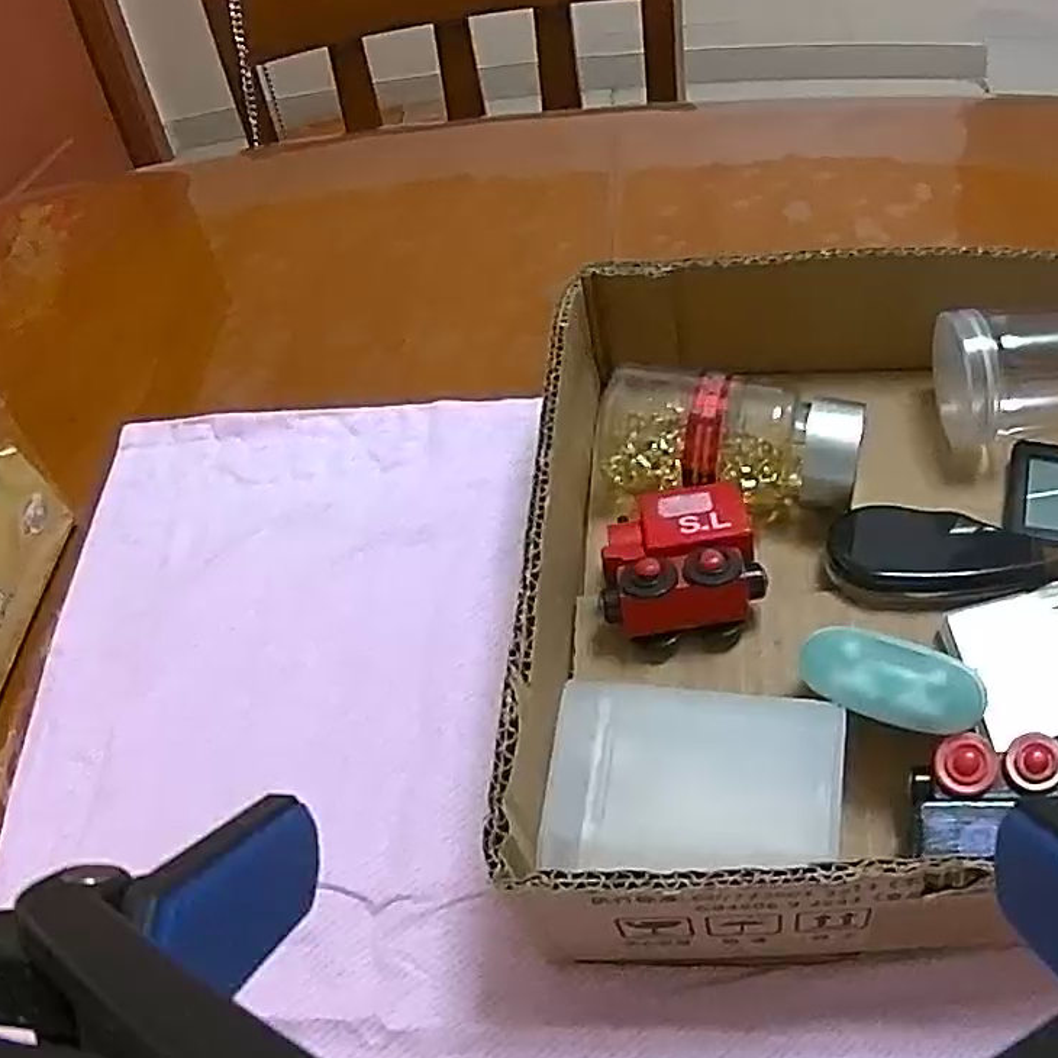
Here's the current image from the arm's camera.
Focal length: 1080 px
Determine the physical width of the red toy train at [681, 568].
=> 2.0 inches.
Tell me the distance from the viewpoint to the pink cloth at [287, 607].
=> 15.9 inches.
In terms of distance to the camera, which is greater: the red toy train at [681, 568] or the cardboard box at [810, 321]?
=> The cardboard box.
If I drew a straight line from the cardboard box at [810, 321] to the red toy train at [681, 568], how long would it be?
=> 5.3 inches.
